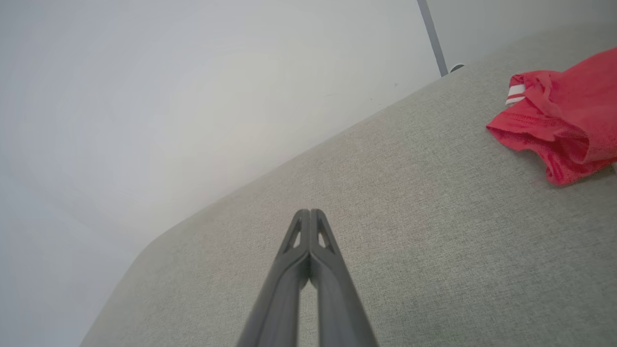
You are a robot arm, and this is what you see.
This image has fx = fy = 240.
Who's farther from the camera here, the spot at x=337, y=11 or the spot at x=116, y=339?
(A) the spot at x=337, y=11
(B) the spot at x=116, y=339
A
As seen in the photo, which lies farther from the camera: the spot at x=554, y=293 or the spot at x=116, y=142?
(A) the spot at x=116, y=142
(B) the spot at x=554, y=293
A
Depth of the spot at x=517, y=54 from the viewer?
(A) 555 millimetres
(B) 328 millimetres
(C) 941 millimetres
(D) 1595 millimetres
B
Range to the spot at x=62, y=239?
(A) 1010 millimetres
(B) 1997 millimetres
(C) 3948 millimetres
A
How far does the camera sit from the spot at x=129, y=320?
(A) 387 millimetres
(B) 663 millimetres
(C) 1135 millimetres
A
